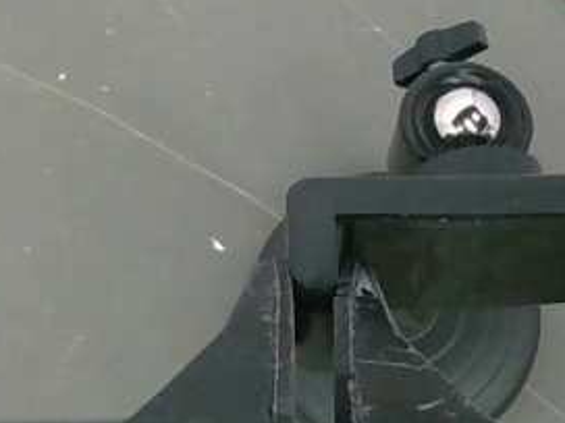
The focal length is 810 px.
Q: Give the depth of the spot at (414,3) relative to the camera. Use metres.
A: Roughly 0.37 metres.
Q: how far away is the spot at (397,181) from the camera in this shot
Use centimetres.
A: Roughly 14 centimetres.
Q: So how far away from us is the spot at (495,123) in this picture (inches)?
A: Roughly 6 inches.
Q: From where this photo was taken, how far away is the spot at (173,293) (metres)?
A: Roughly 0.33 metres.
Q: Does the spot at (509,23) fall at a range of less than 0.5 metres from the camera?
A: Yes.
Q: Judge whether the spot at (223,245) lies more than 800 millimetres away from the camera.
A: No.
